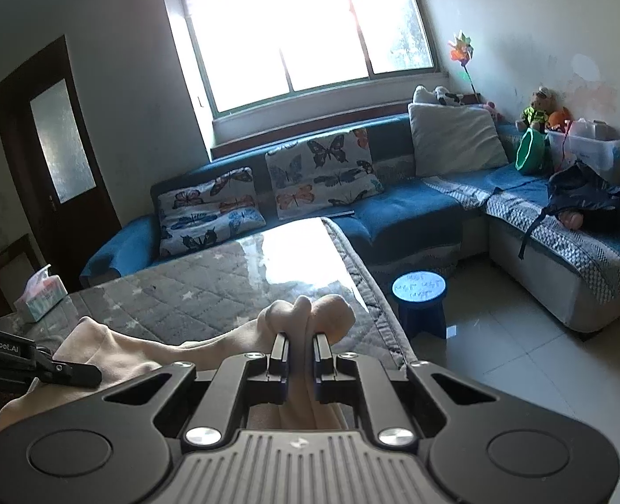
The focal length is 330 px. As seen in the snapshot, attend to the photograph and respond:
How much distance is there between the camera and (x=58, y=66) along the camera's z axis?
1.637 meters

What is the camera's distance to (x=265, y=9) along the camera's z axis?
224.2cm

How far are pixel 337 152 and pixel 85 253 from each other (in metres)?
2.204

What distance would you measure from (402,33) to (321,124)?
1.375m

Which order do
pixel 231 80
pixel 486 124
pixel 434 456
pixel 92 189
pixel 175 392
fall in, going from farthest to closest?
pixel 231 80, pixel 92 189, pixel 486 124, pixel 175 392, pixel 434 456

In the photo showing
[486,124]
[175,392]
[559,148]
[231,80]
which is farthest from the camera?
[231,80]

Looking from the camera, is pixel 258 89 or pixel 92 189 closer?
pixel 92 189

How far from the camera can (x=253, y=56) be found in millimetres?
2422

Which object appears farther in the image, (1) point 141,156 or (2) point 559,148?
(1) point 141,156

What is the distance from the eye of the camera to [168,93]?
1.817 m

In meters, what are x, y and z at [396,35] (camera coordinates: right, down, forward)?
(0.804, -1.985, 2.442)

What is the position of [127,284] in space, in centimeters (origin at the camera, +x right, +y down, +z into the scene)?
(-37.5, 6.5, 59.8)

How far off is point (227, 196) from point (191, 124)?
580mm

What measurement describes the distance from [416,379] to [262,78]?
290.4cm

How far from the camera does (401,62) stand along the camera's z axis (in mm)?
2550

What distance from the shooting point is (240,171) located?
74.12 inches

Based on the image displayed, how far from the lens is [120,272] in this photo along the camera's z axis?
134.0 cm

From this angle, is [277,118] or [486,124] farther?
[277,118]

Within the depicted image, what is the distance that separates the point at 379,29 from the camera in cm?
241.2

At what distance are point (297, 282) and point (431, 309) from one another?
86.1 cm

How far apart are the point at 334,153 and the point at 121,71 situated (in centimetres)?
155.1

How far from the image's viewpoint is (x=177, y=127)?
1915 mm

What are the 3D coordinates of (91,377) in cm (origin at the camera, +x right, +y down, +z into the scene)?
(-17.3, 9.9, 20.4)
